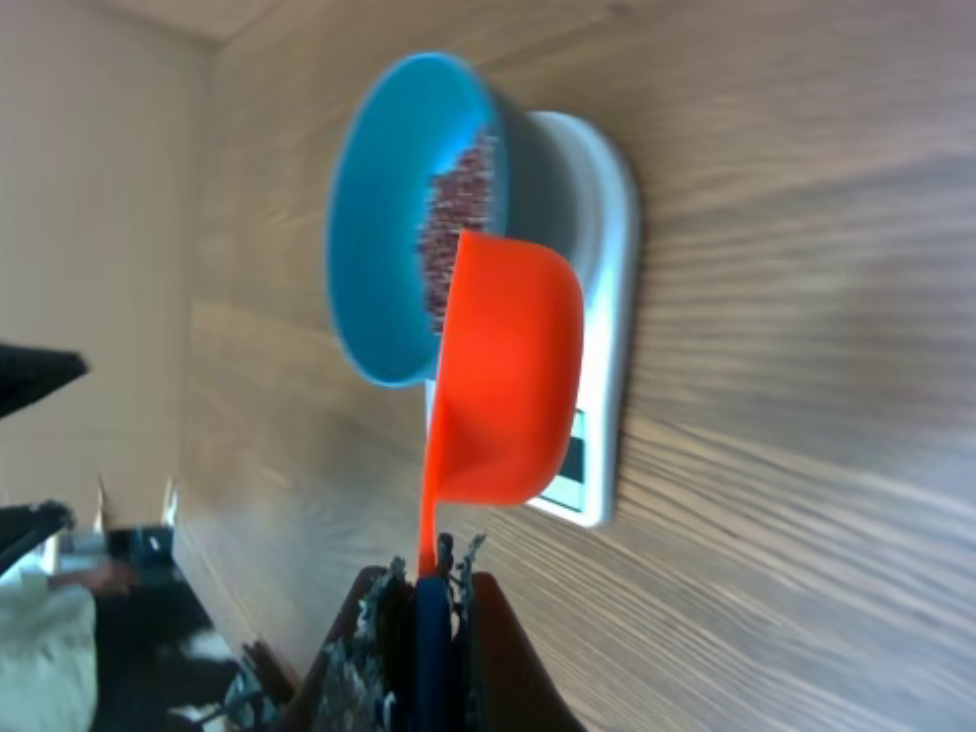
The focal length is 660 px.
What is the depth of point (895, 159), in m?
0.244
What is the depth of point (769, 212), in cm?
28.3
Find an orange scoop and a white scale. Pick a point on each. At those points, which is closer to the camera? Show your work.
Orange scoop: pixel (511, 334), depth ≈ 12.6 cm
White scale: pixel (598, 234), depth ≈ 32.2 cm
Compare the depths: 12.6 < 32.2
Answer: orange scoop
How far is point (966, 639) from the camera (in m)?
0.221
